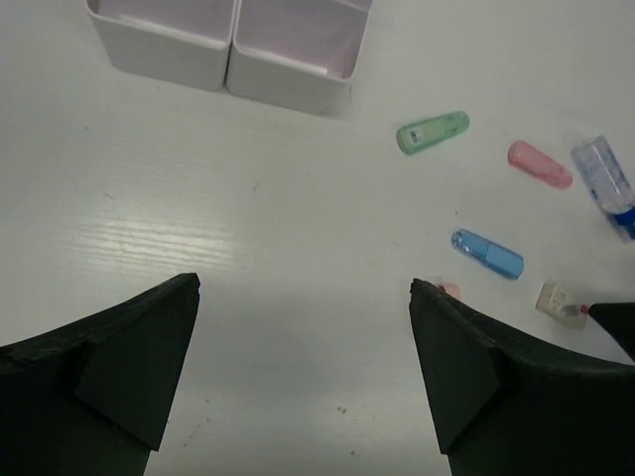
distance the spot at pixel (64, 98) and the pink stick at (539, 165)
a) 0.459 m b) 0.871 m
a)
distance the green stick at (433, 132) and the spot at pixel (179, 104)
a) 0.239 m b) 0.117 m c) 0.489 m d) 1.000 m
a)
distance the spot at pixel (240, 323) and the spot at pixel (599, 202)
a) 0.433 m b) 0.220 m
a)
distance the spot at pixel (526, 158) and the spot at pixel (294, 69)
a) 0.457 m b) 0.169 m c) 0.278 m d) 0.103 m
c)
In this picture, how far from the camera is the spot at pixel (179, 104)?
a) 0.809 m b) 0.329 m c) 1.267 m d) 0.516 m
b)
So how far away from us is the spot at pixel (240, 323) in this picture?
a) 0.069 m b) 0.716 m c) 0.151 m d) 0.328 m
d)
